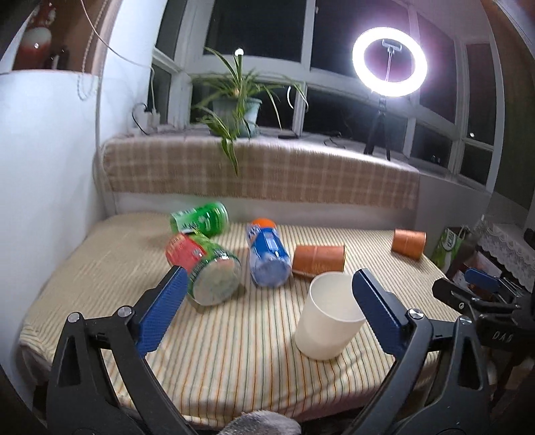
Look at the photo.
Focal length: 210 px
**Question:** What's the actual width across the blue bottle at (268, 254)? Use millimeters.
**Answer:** 59 millimeters

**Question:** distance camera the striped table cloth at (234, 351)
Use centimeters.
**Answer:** 20.8 centimeters

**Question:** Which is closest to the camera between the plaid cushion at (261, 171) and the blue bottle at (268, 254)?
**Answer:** the blue bottle

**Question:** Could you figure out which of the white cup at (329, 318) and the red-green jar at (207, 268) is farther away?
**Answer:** the red-green jar

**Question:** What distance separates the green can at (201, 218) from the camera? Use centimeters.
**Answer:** 40.8 centimeters

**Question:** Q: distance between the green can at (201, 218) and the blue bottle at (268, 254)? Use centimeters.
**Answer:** 18.1 centimeters

